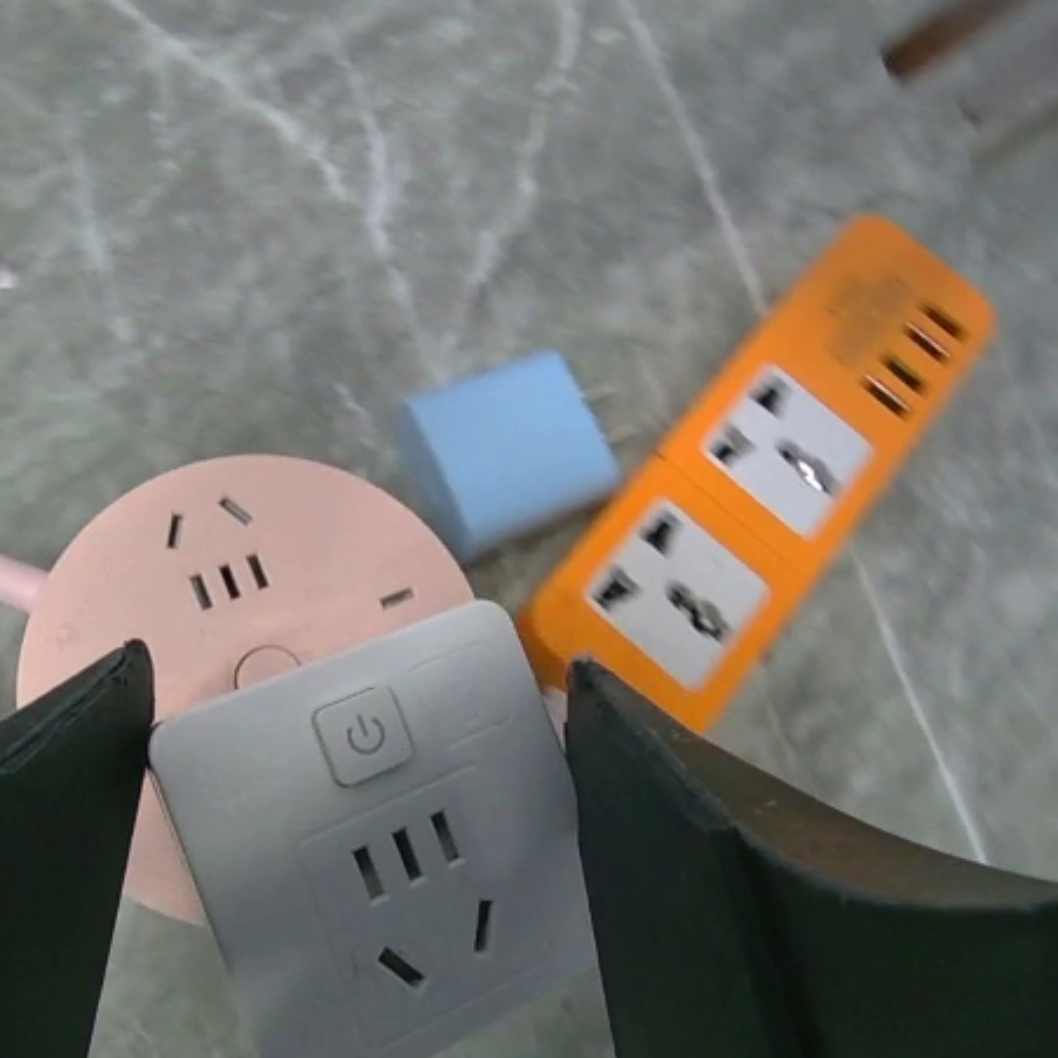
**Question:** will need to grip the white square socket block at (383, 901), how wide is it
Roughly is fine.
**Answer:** Around 55 mm.

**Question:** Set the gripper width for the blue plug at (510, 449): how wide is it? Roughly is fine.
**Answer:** Around 47 mm.

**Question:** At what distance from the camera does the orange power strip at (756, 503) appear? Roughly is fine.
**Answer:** Around 222 mm.

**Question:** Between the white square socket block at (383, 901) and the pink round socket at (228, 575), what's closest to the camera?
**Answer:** The white square socket block.

